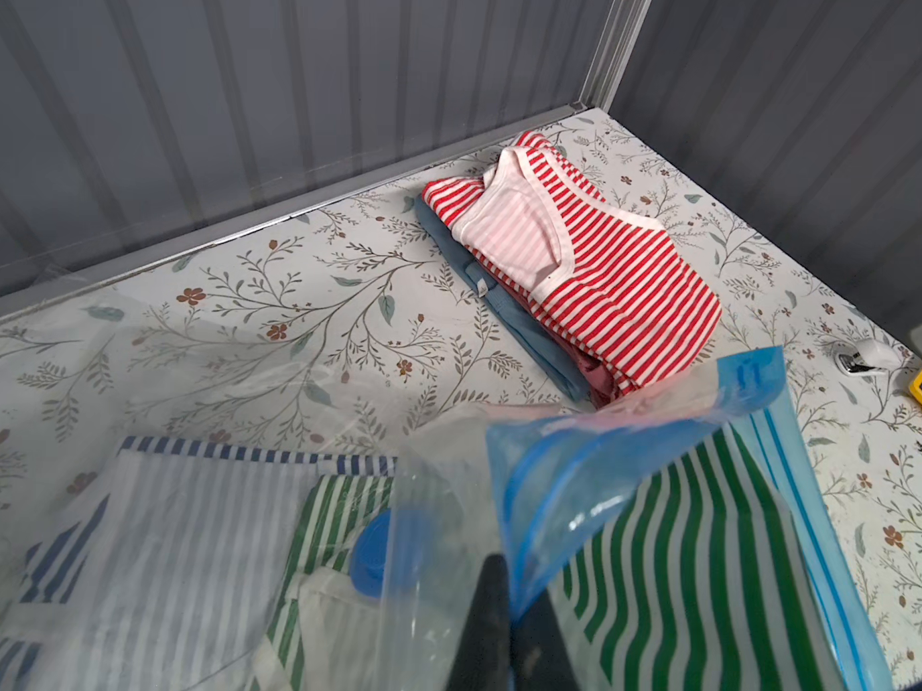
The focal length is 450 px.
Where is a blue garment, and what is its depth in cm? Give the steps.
Pixel: (523, 327)
Edges: (415, 206), (588, 398)
Size in the image = √((588 − 415)² + (398 − 206)²) = 258 px
Actual size ≈ 24.8 cm
Depth = focal length × actual size / size in the image = 450 × 24.8 / 258 = 43.3 cm
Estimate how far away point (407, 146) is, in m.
0.546
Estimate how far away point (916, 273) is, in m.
0.541
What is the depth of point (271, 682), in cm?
23.6
